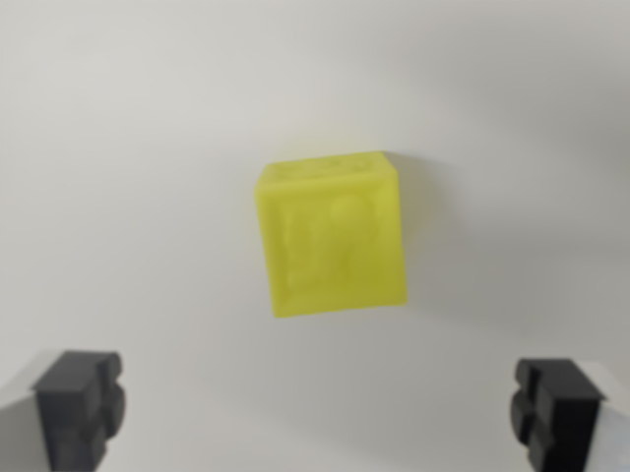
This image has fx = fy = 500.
Distance of pixel (329, 299) from the lens? Answer: about 7.6 inches
Camera-to-pixel (427, 188) range? Answer: about 9.2 inches
What's the range from the camera to pixel (88, 295)? Answer: about 9.9 inches
